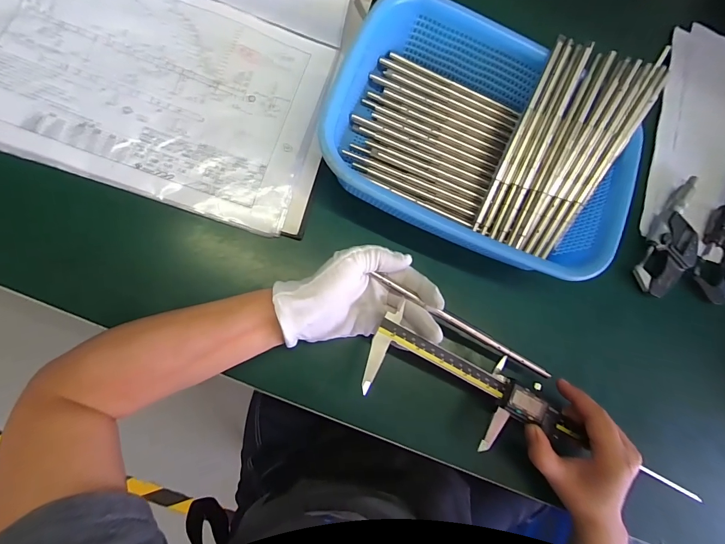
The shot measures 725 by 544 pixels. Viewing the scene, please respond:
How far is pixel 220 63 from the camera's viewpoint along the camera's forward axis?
357 mm

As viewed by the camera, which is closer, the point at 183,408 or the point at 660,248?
the point at 660,248

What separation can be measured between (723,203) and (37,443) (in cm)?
70.5

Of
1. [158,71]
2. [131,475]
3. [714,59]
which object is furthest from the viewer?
[131,475]

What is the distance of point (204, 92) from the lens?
1.156 feet

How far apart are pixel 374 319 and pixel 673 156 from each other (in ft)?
1.392

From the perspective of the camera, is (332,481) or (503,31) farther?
(332,481)

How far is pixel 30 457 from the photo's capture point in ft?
0.765

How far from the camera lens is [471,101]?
392mm

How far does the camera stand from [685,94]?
0.457 meters

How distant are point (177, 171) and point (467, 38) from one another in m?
0.314

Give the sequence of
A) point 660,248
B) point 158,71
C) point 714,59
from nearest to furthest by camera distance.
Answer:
1. point 158,71
2. point 660,248
3. point 714,59

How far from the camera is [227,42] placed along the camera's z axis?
1.184 feet

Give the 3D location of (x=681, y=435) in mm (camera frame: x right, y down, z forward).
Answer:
(392, 200, 447)

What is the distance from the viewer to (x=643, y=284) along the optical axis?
40.5 cm

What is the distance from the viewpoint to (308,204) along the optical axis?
1.193 feet

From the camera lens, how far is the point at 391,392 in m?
0.351

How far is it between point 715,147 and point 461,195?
34.5 centimetres

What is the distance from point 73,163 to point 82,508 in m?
0.275

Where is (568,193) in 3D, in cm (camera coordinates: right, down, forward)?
(20.2, -7.6, 35.6)

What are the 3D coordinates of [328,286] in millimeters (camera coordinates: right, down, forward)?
(-26, 12, 282)

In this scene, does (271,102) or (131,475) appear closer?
(271,102)

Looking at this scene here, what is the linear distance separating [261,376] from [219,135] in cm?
23.1
